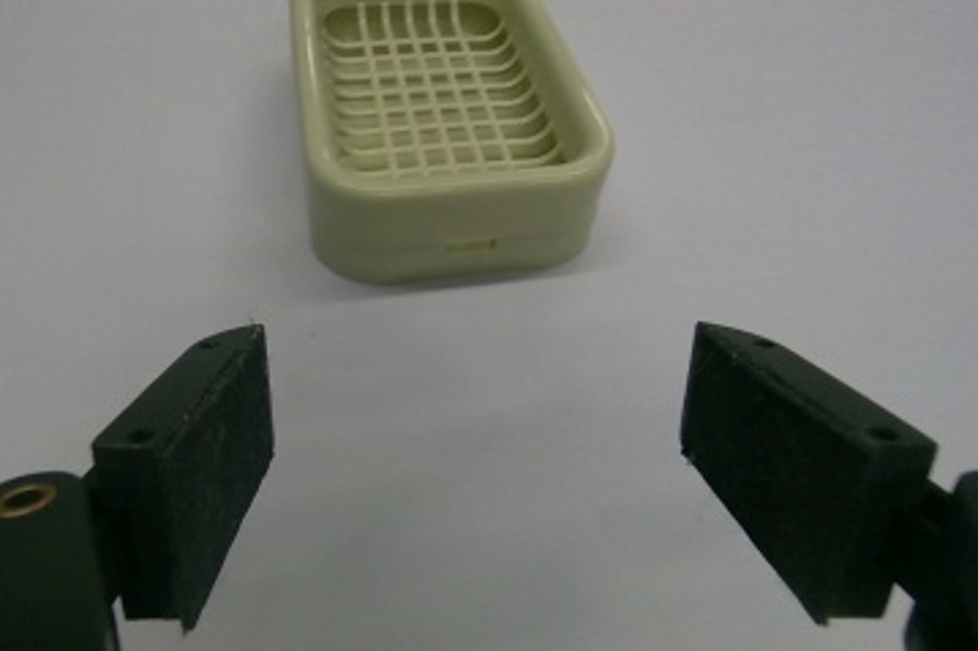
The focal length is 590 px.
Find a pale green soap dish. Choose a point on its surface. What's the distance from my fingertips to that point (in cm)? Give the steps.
Where the fingertips would meet: at (467, 366), depth ≈ 11.4 cm
Pale green soap dish: at (459, 140), depth ≈ 18.4 cm
Ahead = object depth − fingertip depth = 18.4 − 11.4 = 7.0 cm
Right of the fingertips ≈ 0.3 cm
Down from the fingertips ≈ -6.6 cm
Distance = √(ahead² + right² + down²) = √(7.0² + 0.3² + (-6.6)²) = 9.6 cm
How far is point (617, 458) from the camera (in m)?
0.144
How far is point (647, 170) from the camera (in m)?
0.204
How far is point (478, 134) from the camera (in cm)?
18.6
